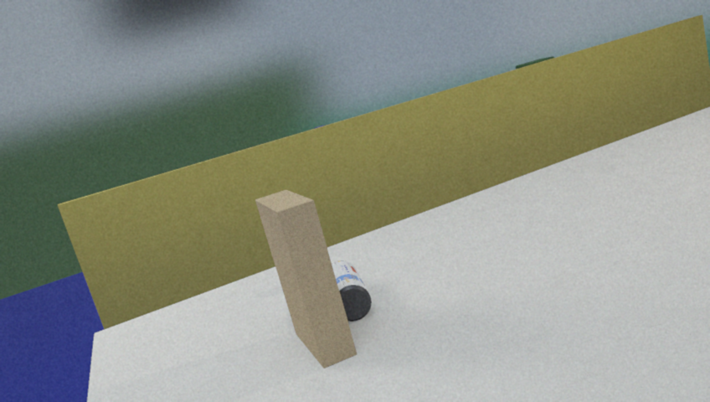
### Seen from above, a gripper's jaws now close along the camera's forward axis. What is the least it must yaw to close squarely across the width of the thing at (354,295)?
81°

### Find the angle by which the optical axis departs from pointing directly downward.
78°

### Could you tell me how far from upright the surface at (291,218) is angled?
0°

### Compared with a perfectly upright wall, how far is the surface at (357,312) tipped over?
1°

